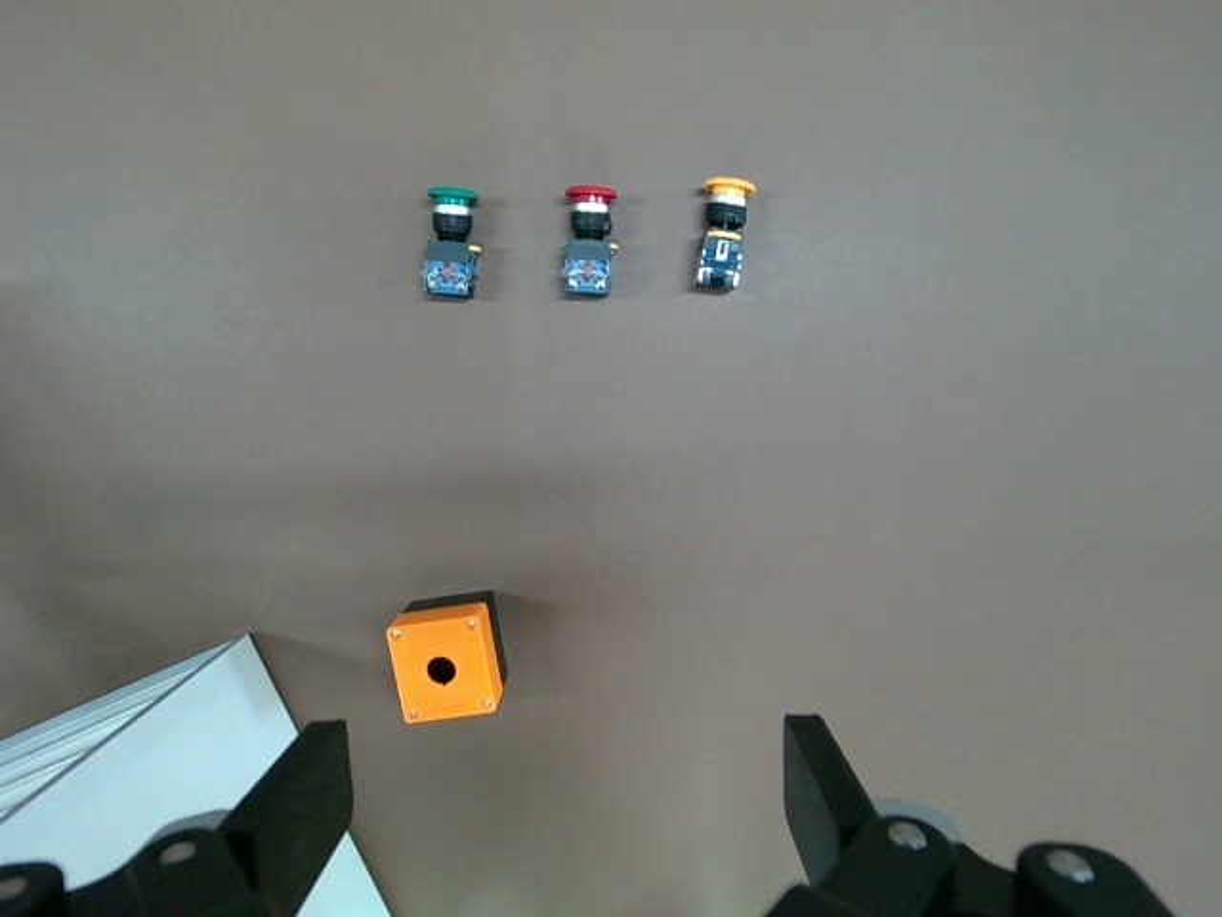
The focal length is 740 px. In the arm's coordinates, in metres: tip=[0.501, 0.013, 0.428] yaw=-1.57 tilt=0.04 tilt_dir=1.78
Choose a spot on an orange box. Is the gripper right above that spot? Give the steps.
Orange box: pixel (447, 654)
Spot straight below the gripper: (620, 467)
Error right in the image ≈ -0.130 m
Error up in the image ≈ -0.132 m
Image right, in the arm's axes = (cos(yaw), sin(yaw)) = (cos(-1.57), sin(-1.57)) = (0.001, -1.000)
Image up, in the arm's axes = (-sin(yaw), cos(yaw)) = (1.000, 0.001)
Move = error right · image right + error up · image up = -0.130 · (0.001, -1.000) + (-0.132) · (1.000, 0.001) = (-0.132, 0.130) m
Target = tip + move = (0.501, 0.013) + (-0.132, 0.130) = (0.369, 0.143) m
Length of the move = √((-0.132)² + 0.130²) = 0.185 m
Lined up (within 0.02 m)? 0.185 ≥ 0.02, so no
